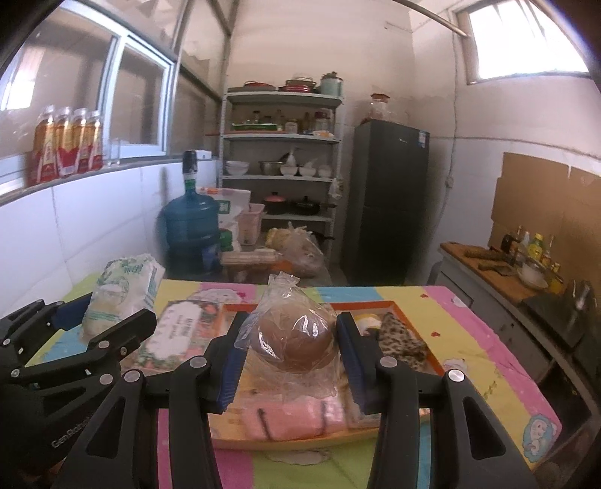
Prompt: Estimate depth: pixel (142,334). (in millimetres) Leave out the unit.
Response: 113

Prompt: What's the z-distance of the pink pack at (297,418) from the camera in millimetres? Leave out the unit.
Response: 177

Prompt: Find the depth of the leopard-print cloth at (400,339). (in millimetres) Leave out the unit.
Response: 259

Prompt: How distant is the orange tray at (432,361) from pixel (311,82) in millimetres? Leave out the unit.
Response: 2072

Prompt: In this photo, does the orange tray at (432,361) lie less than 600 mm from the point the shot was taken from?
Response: Yes

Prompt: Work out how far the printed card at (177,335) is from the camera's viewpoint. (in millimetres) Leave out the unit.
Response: 242

